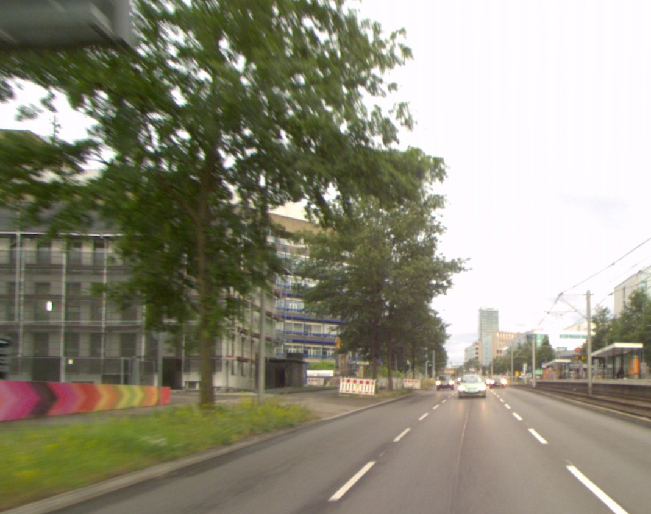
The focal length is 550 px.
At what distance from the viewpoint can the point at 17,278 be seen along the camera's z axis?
43.3 metres

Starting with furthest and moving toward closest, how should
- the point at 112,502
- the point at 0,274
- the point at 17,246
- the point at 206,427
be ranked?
the point at 17,246 → the point at 0,274 → the point at 206,427 → the point at 112,502

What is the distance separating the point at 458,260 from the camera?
3544 centimetres

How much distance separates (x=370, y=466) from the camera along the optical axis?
9625 mm

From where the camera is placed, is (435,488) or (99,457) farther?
(99,457)

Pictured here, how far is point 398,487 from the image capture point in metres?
7.63

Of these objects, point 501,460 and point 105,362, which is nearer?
point 501,460

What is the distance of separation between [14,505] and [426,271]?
3089 cm

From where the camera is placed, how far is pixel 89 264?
139ft

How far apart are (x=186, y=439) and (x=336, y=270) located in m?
23.1

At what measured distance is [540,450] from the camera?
1010 cm

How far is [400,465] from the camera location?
9.48 metres

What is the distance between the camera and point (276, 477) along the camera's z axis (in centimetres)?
918

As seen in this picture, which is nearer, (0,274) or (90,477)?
(90,477)

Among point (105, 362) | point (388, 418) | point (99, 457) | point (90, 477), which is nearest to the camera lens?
point (90, 477)

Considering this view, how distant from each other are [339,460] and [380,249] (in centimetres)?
2611

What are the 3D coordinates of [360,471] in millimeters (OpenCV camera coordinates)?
(592, 3599, 9120)

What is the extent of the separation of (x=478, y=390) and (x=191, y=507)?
28.6 metres

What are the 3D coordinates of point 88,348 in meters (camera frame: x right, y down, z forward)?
(-14.92, 6.37, 41.19)

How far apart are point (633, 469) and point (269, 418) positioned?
37.2 feet

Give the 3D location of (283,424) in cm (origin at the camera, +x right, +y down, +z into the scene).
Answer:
(-108, 464, 1568)

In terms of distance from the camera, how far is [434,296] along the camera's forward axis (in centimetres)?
3980

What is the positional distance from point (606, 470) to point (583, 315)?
31.5 meters
